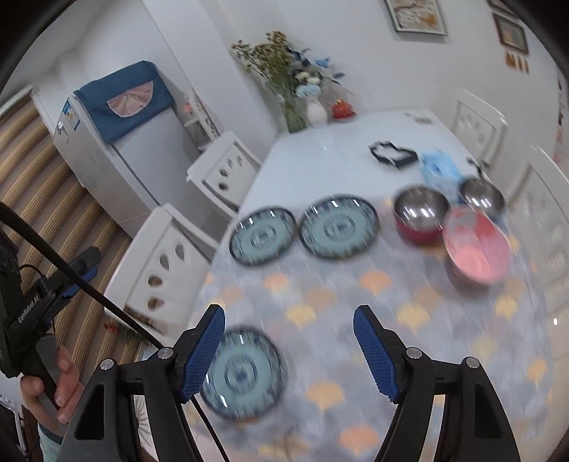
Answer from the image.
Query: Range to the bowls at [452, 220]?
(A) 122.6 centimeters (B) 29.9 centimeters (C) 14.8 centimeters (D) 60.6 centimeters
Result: B
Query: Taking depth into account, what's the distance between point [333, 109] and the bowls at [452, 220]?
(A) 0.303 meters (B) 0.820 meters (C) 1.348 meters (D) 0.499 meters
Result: B
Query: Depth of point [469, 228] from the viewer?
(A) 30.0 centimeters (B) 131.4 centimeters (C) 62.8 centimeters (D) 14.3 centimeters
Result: A
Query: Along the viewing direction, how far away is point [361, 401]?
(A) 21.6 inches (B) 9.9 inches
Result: B
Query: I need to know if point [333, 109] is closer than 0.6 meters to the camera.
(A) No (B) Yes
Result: A
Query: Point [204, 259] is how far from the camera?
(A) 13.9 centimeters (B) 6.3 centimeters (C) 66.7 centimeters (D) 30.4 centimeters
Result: C
